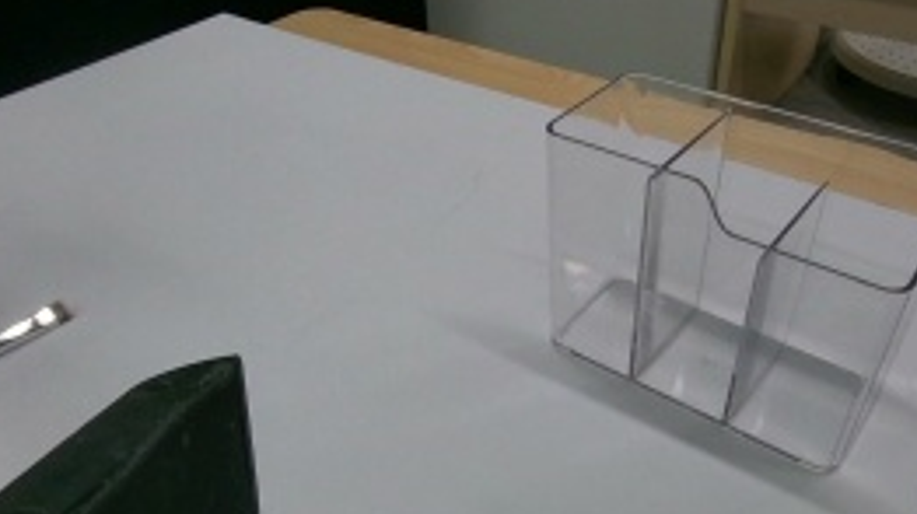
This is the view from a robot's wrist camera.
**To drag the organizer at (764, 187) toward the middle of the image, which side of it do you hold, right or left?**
left

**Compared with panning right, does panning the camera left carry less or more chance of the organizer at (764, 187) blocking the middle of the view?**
less

